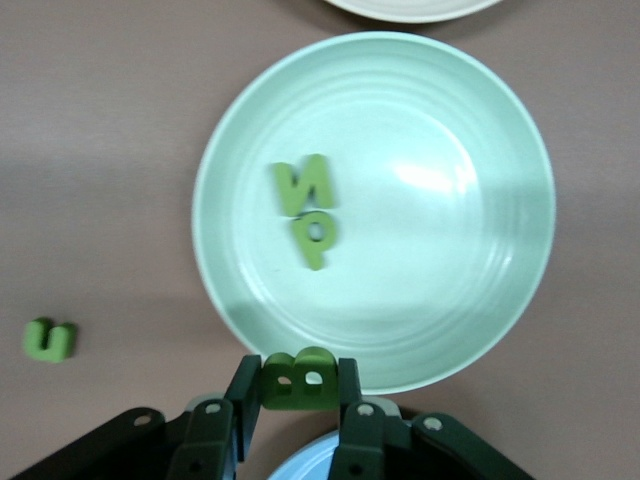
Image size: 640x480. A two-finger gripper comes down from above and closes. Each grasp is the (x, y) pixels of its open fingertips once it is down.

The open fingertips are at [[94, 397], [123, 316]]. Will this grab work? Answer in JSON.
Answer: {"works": false, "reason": "misses"}

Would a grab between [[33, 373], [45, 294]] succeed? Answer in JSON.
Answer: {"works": true}

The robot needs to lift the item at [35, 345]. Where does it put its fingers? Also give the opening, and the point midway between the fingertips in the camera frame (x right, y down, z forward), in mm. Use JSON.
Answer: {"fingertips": [[12, 327], [90, 348]], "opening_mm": 47, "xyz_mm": [-168, 58, 238]}

